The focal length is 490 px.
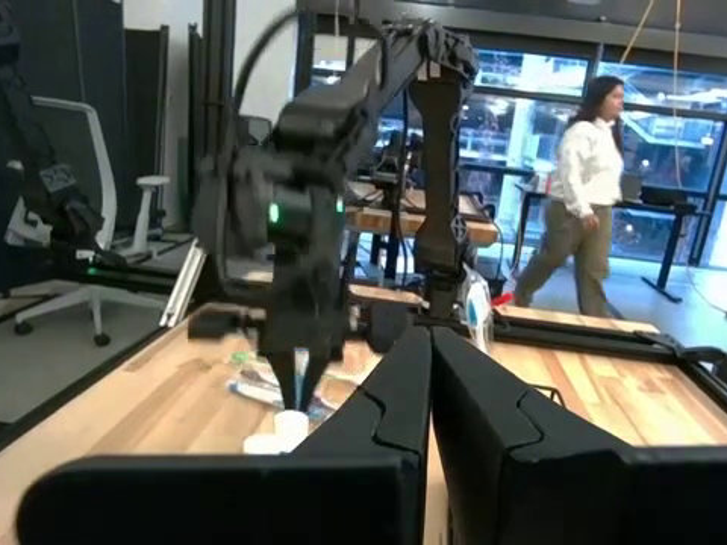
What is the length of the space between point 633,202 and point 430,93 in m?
3.563

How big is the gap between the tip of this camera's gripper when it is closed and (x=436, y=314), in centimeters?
64.3

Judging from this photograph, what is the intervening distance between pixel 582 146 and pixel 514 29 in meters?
1.845

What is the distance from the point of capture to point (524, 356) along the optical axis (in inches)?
26.99

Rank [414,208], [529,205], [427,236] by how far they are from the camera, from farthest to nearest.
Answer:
1. [529,205]
2. [414,208]
3. [427,236]

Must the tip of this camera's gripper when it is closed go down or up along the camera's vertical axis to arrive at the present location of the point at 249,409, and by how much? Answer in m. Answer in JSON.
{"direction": "down", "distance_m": 0.120}

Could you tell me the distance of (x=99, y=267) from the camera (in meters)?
0.828

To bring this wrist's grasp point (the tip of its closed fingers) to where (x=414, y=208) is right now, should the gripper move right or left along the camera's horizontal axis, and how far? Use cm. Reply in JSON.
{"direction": "right", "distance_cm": 15.7}

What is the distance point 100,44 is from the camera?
3018mm

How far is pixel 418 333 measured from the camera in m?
0.100

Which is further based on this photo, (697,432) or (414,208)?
(414,208)

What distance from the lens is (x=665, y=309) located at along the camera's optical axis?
3492mm

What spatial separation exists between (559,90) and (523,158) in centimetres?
61.3

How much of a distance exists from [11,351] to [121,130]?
1.651m

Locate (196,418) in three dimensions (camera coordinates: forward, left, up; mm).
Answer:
(480, 159, -139)

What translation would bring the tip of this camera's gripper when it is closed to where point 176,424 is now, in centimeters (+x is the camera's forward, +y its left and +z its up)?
(36.1, 19.0, -12.4)

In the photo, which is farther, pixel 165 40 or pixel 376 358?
pixel 165 40

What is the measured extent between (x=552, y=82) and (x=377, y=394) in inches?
176.88

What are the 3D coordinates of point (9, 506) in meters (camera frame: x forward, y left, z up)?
(0.361, 0.249, -0.165)

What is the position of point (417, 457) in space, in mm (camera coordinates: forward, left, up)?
(56, -6, -21)

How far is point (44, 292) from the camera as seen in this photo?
281.0 cm

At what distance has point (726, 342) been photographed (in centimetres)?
294.3

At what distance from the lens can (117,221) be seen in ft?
8.244

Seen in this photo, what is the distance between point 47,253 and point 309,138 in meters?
0.656

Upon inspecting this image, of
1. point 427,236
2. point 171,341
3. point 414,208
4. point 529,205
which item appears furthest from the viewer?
point 529,205

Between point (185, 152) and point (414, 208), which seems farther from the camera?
point (185, 152)

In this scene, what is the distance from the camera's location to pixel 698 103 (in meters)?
3.828
